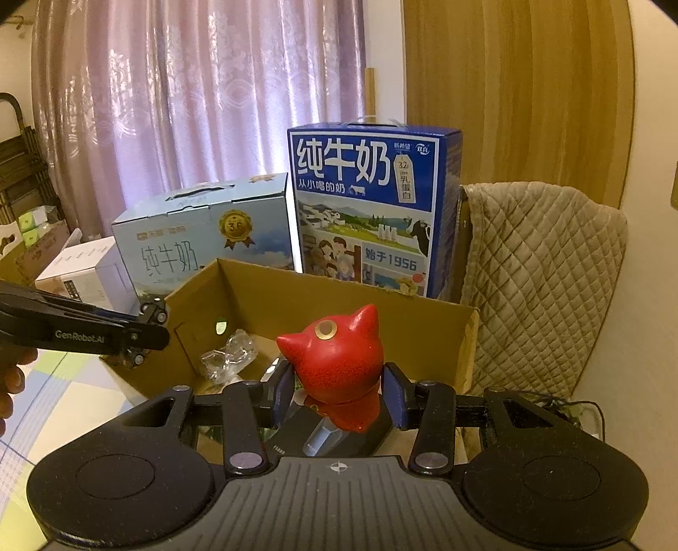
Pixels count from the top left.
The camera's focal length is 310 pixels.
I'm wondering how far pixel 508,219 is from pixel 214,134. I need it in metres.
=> 1.192 m
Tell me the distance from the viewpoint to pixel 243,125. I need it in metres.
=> 1.151 m
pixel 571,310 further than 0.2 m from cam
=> Yes
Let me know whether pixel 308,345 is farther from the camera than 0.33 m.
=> No
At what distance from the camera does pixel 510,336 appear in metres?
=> 0.552 m
